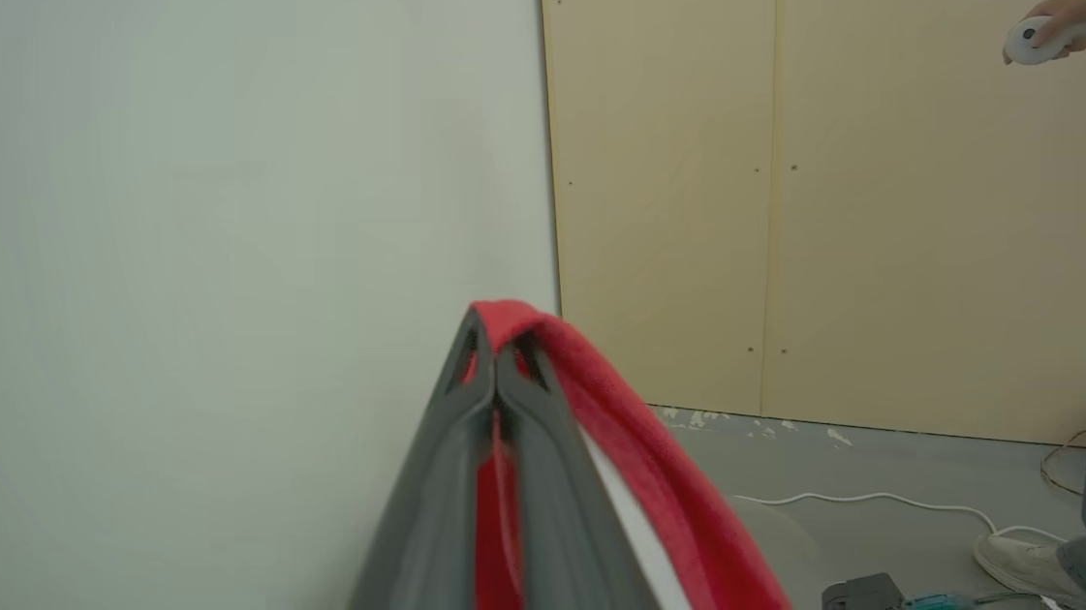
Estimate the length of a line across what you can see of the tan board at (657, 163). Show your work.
Real size ≈ 33.8 cm
Edge pixels: (553, 163), (769, 163)
Size in pixels = 769 - 553 = 216 px
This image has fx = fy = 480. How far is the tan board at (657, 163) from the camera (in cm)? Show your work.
Depth = focal length * real size / size in pixels = 480 * 33.8 / 216 = 75.1 cm
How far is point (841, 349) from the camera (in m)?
0.734
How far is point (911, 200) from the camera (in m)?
0.647
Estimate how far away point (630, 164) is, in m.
0.797
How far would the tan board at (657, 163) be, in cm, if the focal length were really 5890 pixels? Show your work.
Depth = focal length * real size / size in pixels = 5890 * 33.8 / 216 = 921.7 cm
